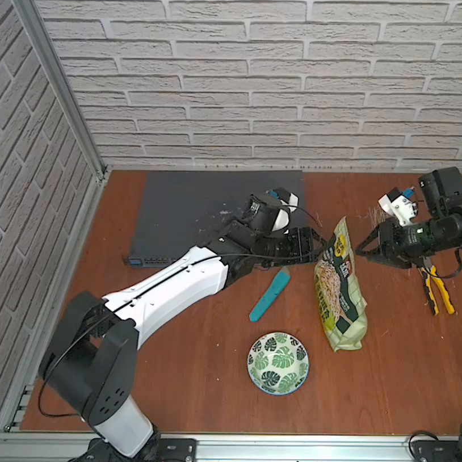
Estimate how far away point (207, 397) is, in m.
0.832
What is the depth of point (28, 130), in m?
0.916
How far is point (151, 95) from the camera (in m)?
1.070
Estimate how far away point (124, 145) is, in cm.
121.0
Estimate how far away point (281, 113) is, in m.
1.116
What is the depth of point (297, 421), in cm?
80.7
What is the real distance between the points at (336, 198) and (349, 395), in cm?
52.9
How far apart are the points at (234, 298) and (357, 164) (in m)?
0.578
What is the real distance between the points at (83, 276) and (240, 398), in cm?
48.7
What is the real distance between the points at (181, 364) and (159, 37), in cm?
73.5
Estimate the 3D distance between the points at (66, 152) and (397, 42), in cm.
88.7
